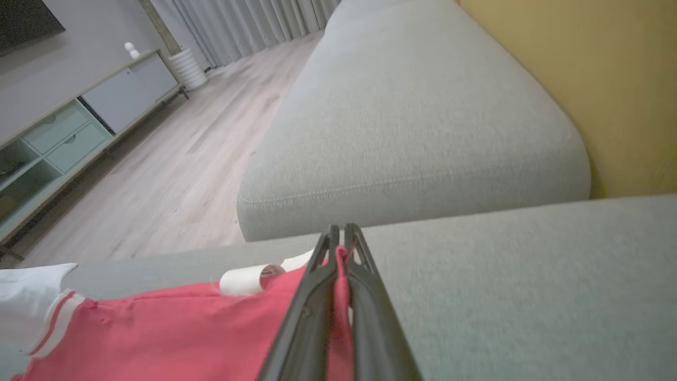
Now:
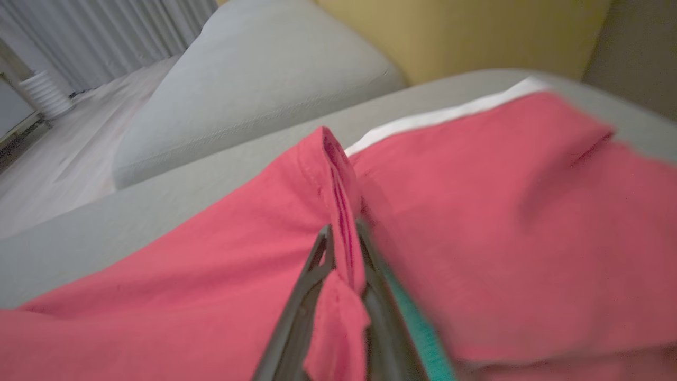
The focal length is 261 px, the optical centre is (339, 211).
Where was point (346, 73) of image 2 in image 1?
[512, 140]
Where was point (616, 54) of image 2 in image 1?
out of view
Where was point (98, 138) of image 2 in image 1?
[223, 118]
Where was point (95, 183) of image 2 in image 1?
[217, 163]
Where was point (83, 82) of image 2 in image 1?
[217, 59]
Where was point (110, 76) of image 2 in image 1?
[238, 54]
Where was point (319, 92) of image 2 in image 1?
[471, 163]
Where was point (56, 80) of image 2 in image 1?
[196, 55]
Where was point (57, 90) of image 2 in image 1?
[197, 65]
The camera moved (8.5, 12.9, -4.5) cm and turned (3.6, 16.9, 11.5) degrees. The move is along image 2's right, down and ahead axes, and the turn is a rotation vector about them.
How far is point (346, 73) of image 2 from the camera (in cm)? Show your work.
Match in image 1: (512, 140)
Lens distortion: small
Corrected for the turn = (512, 140) rotated by (-3.6, -16.9, -11.5) degrees = (403, 144)
Parallax in y = 144 - 73 = 71 px
Pixels from centre = 144 - 211 = -67 px
Depth = (focal length · move down - pixels from centre · move ahead) / parallax = (261 · 12.9 - (-67) · (-4.5)) / 71 = (3366.9 - 301.5) / 71 = 3065.4 / 71 = 43.2 cm
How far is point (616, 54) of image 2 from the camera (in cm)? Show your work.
Match in image 1: out of view, so can't triangulate
Depth ≈ 39.1 cm
